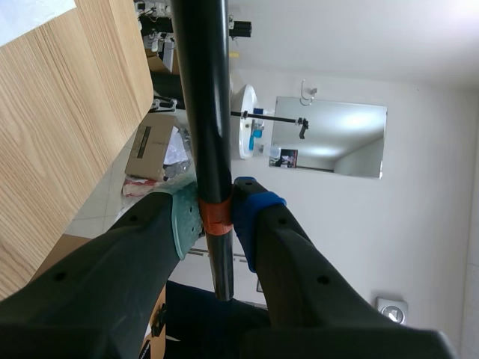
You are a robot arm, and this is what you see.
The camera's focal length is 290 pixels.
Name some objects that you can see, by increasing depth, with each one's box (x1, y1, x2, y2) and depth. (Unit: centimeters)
- brown cardboard box: [31, 234, 166, 359]; 73.0 cm
- brown cardboard box: [125, 113, 176, 181]; 200.3 cm
- brown cardboard box: [145, 49, 180, 75]; 205.7 cm
- white sink: [231, 85, 257, 159]; 206.8 cm
- white paper sheet: [163, 126, 188, 165]; 207.2 cm
- clear plastic bag: [163, 121, 192, 179]; 209.5 cm
- rectangular wall mirror: [269, 97, 387, 178]; 234.7 cm

